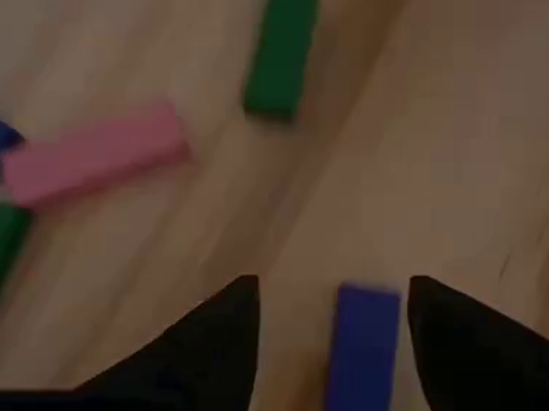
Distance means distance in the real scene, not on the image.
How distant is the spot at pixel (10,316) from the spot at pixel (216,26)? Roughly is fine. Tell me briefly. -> About 161 millimeters.
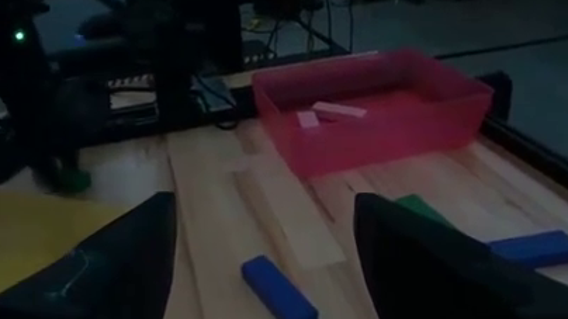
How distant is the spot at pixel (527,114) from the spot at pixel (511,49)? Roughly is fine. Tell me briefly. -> About 972 millimeters.
